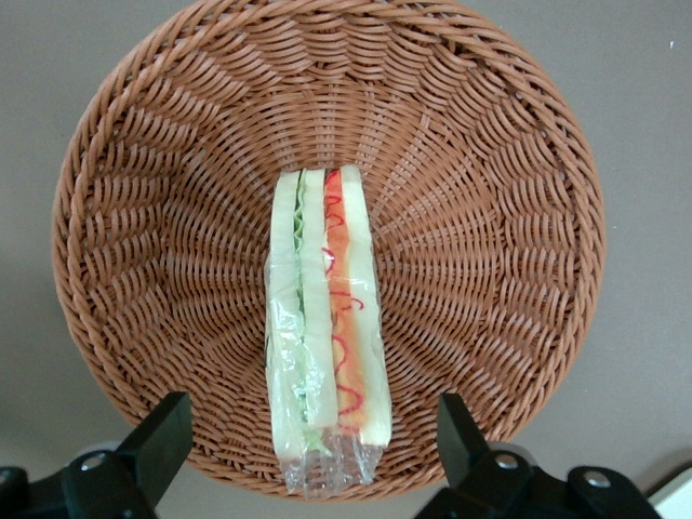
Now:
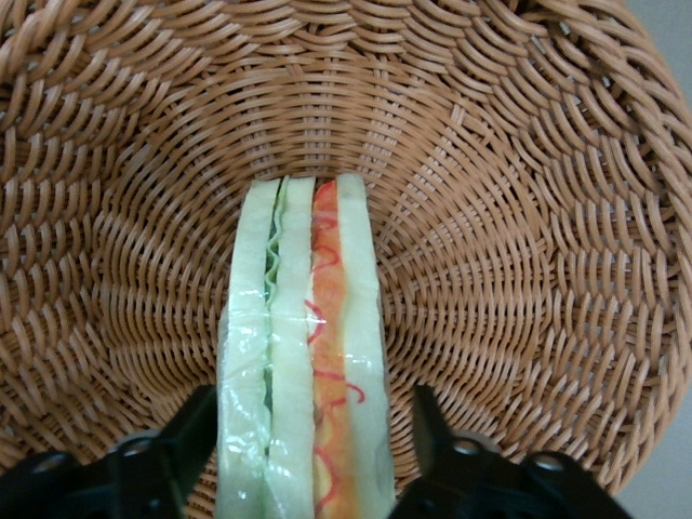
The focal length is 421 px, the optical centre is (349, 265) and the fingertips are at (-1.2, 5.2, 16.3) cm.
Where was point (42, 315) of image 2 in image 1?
[129, 275]
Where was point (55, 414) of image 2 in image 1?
[139, 349]
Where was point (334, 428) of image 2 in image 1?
[344, 323]
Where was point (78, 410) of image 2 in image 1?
[153, 348]
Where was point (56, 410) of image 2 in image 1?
[139, 346]
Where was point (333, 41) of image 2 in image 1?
[335, 73]
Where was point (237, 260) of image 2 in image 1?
[274, 224]
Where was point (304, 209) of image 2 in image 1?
[318, 190]
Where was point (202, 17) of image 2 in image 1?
[246, 62]
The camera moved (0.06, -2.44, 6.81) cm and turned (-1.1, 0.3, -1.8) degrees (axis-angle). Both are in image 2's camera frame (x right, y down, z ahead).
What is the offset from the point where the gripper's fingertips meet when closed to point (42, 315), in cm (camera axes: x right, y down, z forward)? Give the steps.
Match in image 1: (129, 275)
Lens distortion: small
With the camera's turn undone = (129, 275) rotated by (1.1, -0.3, 1.8) degrees = (126, 260)
Disparity in x = 126 - 42 = 84 px
Pixels from centre = 126 - 349 = -223 px
Depth = (focal length * move right - pixels from centre * move ahead) / disparity = (421 * 0.06 - (-223) * 6.81) / 84 = (25.26 - (-1518.63)) / 84 = 1543.89 / 84 = 18.4 cm
Right of the camera = (x - centre x) * depth / focal length = (42 - 349) * 18.4 / 421 = -13.4 cm
Down from the camera = (y - centre y) * depth / focal length = (315 - 265) * 18.4 / 421 = 2.2 cm
Offset = (right, down, depth) - fingertips = (-13.4, 2.2, 18.4) - (-1.2, 5.2, 16.3) = (-12.2, -3.0, 2.1) cm
Between the fingers? no
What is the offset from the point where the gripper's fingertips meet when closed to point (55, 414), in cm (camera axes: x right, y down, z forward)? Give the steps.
Match in image 1: (139, 349)
Lens distortion: small
With the camera's turn undone = (139, 349) rotated by (1.1, -0.3, 1.8) degrees = (135, 334)
Disparity in x = 135 - 55 = 80 px
Pixels from centre = 135 - 349 = -214 px
Depth = (focal length * move right - pixels from centre * move ahead) / disparity = (421 * 0.06 - (-214) * 6.81) / 80 = (25.26 - (-1457.34)) / 80 = 1482.6 / 80 = 18.5 cm
Right of the camera ~ -13.0 cm
Down from the camera ~ 6.7 cm
Offset = (right, down, depth) - fingertips = (-13.0, 6.7, 18.5) - (-1.2, 5.2, 16.3) = (-11.8, 1.5, 2.2) cm
Between the fingers? no
